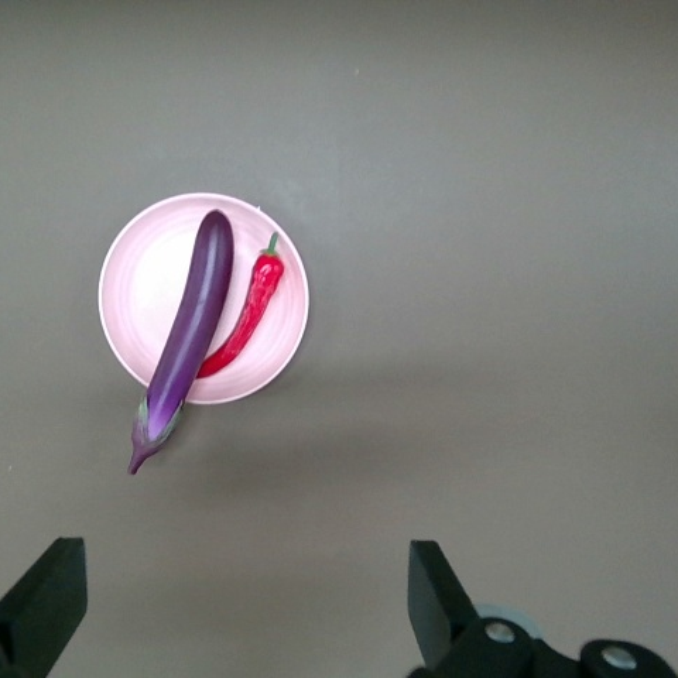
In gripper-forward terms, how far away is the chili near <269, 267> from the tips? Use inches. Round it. The chili near <269, 267> is 14 inches ahead.
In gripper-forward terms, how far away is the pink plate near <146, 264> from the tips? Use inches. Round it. The pink plate near <146, 264> is 15 inches ahead.
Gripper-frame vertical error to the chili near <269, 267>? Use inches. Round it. Move the gripper 4 inches up.
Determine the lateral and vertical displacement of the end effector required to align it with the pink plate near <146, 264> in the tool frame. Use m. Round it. Go 0.12 meters left and 0.11 meters up.
